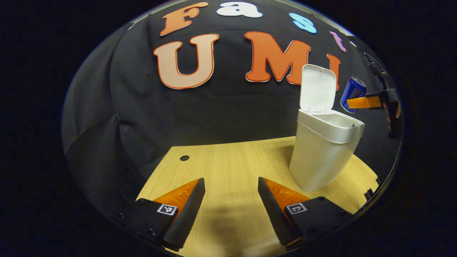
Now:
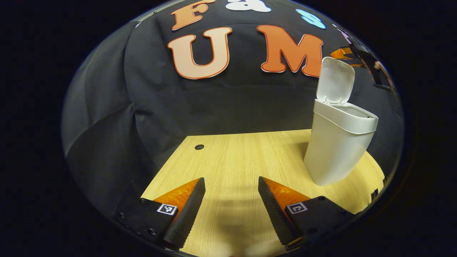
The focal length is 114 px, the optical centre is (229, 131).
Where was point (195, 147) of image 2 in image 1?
[181, 158]
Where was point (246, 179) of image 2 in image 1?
[233, 188]
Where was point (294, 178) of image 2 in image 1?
hidden
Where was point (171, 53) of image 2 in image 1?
[156, 60]
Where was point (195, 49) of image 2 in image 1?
[180, 57]
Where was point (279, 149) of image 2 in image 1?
[264, 158]
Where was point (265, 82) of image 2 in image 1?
[249, 92]
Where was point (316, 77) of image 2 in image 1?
[299, 86]
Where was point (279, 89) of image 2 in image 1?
[263, 99]
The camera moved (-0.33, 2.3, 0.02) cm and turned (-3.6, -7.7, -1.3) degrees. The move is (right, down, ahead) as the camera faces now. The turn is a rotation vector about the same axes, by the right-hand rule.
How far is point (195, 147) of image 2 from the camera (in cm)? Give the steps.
Match in image 1: (181, 158)
Lens distortion: too large to triangulate
Depth by eye ≈ 57.8 cm
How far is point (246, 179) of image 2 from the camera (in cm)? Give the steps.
Match in image 1: (233, 188)
Lens distortion: too large to triangulate
Depth by eye ≈ 37.5 cm
